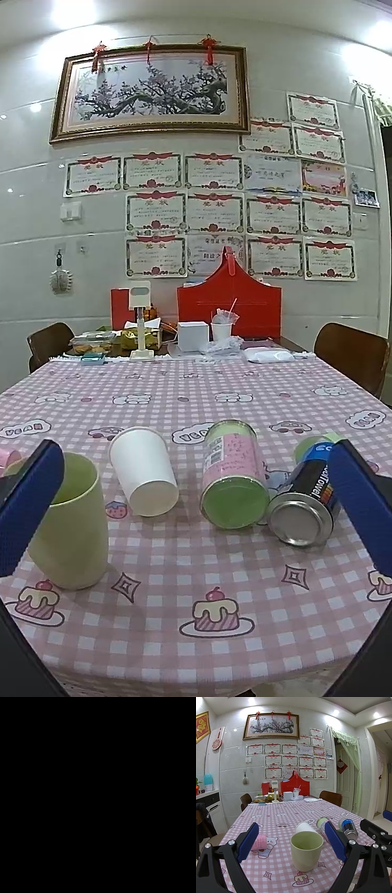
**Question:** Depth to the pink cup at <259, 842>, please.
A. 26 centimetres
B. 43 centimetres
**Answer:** A

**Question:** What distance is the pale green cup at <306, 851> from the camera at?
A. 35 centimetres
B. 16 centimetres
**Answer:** B

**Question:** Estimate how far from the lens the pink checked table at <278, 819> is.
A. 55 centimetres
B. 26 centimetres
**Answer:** A

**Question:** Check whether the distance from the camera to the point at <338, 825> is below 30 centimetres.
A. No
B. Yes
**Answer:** A

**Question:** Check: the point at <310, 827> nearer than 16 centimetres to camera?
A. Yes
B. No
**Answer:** B

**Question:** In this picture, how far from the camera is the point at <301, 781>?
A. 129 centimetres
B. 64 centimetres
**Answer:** A

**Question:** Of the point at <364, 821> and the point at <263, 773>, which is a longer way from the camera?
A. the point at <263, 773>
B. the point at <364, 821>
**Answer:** A

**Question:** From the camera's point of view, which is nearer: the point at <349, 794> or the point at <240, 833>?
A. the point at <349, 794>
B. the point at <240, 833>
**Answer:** B

